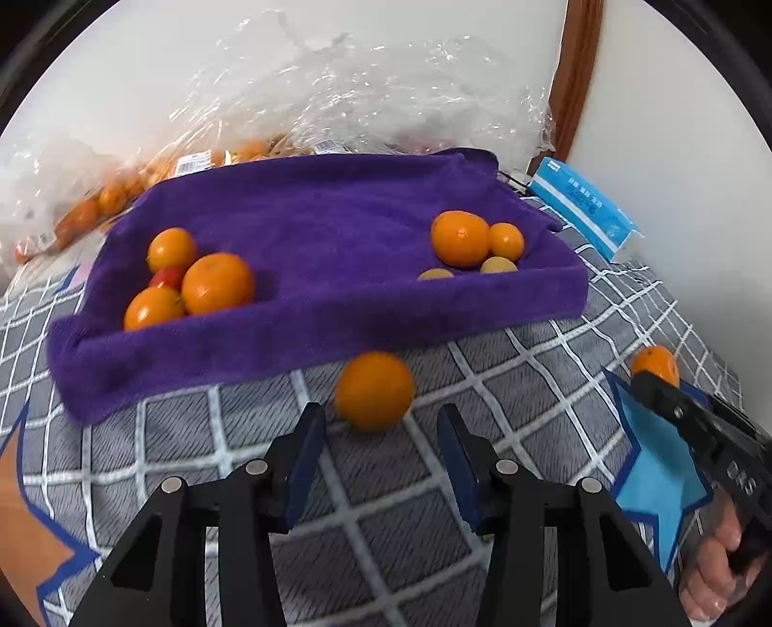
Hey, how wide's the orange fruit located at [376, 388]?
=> About 3.0 centimeters.
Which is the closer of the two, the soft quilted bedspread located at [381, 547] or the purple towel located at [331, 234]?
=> The soft quilted bedspread.
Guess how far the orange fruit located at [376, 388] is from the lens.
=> About 11.0 centimeters.
